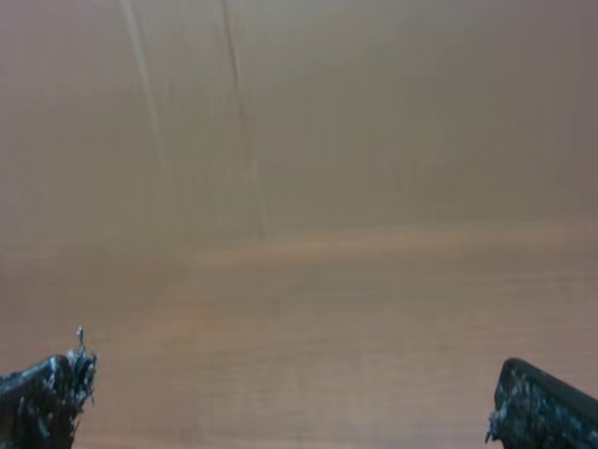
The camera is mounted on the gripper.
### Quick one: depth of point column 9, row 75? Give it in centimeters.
62.6 centimeters

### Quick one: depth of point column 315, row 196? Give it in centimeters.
62.9 centimeters

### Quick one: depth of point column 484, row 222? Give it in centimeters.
58.5 centimeters

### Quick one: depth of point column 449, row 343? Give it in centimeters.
37.7 centimeters

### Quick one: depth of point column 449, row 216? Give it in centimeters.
60.8 centimeters

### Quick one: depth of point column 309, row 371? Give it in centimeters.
36.9 centimeters

